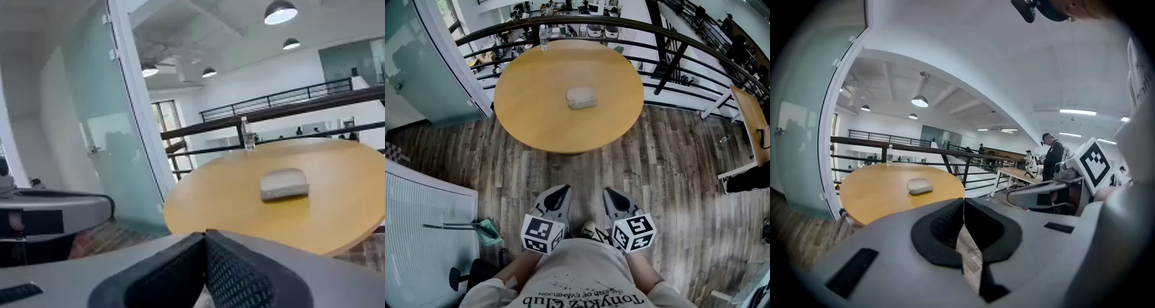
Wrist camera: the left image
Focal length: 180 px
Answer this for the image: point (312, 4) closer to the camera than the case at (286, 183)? nope
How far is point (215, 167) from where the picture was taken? 3.6 feet
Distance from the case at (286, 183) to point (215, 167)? 1.8 feet
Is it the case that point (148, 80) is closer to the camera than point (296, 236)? nope
